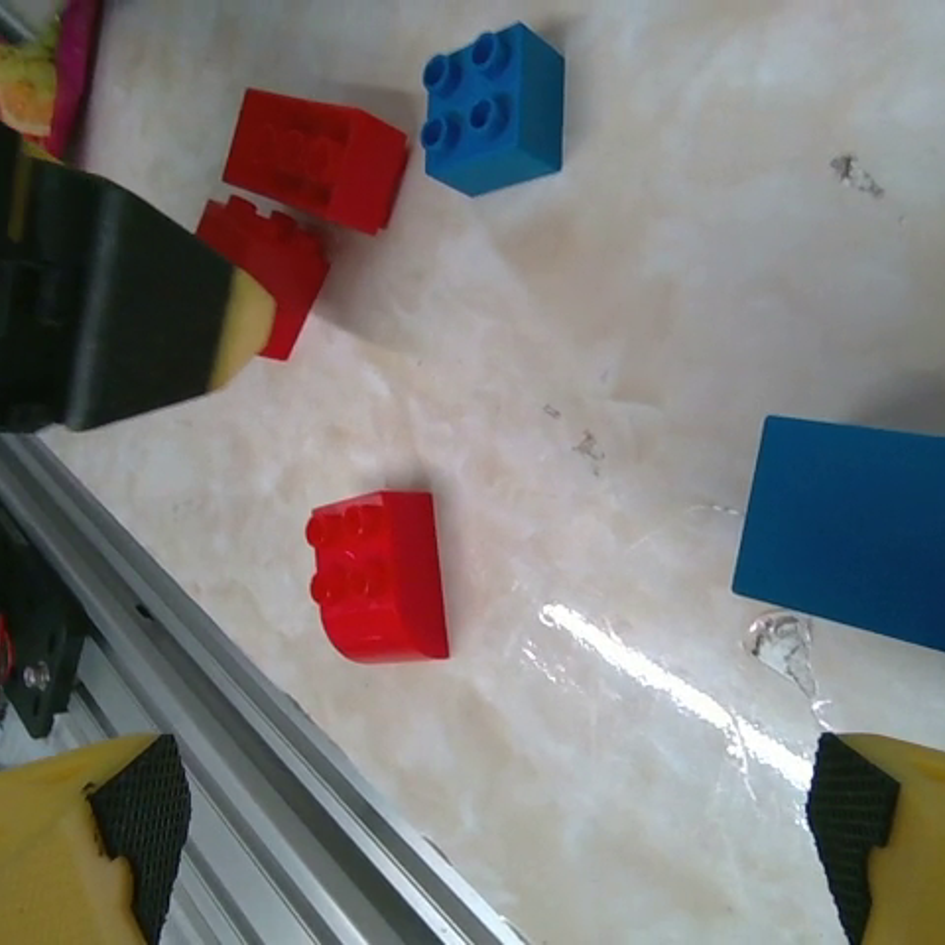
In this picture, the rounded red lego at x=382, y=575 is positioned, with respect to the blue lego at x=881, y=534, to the left.
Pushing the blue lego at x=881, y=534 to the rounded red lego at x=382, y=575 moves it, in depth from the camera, farther
